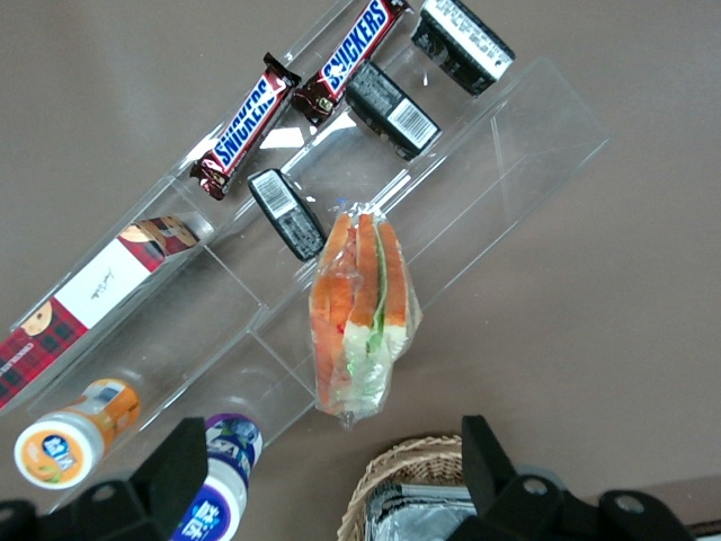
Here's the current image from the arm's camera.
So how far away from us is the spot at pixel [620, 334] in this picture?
about 19.0 inches
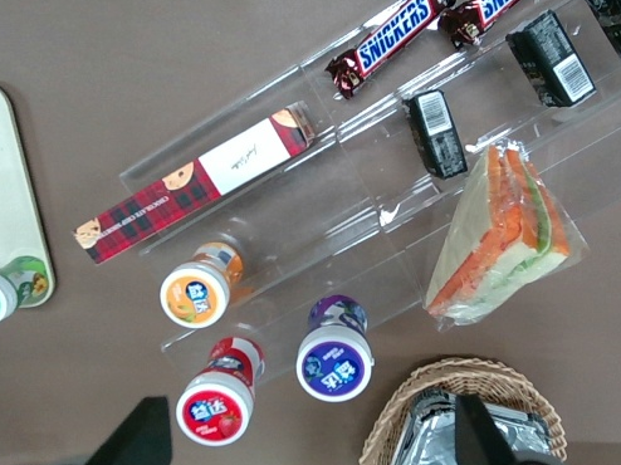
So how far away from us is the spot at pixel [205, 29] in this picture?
about 20.4 inches
